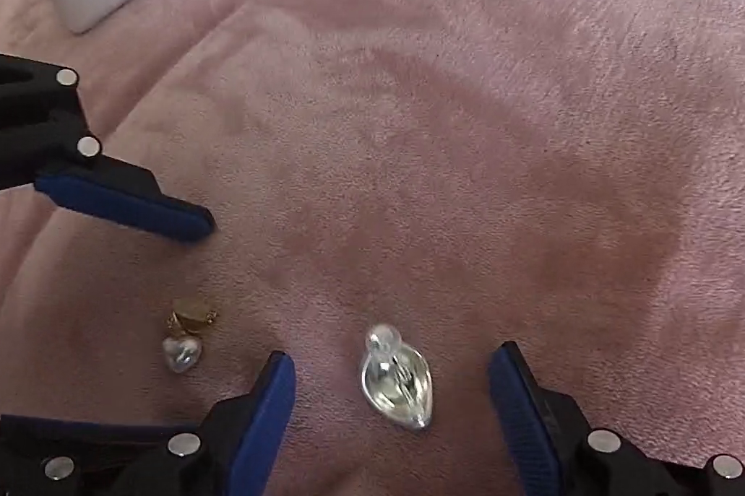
> how wide the silver oval pendant at (395, 373) is? I need it in centimetres.
1.8cm.
